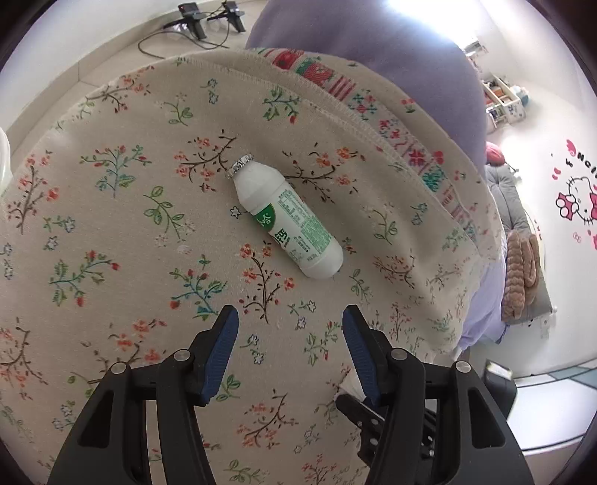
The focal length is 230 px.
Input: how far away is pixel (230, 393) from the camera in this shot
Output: 14.4 cm or so.
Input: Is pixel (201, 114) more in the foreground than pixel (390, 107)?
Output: no
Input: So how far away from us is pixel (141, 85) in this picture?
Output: Approximately 13.4 cm.
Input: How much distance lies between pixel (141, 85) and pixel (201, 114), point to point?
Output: Around 7.5 cm.
